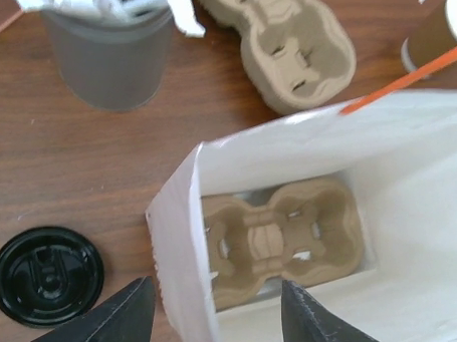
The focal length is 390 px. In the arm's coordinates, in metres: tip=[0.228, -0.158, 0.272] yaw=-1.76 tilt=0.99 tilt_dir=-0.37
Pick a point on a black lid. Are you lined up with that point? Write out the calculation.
Black lid: pixel (47, 274)
Going straight down, the gripper lands at: (159, 276)
Error right in the picture ≈ -0.101 m
Error up in the picture ≈ 0.003 m
Picture right, in the arm's axes = (cos(yaw), sin(yaw)) = (cos(-1.76), sin(-1.76)) = (-0.188, -0.982)
Picture up, in the arm's axes = (-sin(yaw), cos(yaw)) = (0.982, -0.188)
Move = error right × picture right + error up × picture up = -0.101 × (-0.188, -0.982) + 0.003 × (0.982, -0.188) = (0.022, 0.099) m
Goal = tip + move = (0.228, -0.158) + (0.022, 0.099) = (0.250, -0.059) m
Distance to move = √(0.022² + 0.099²) = 0.101 m
Lined up (within 0.02 m)? 0.101 ≥ 0.02, so no
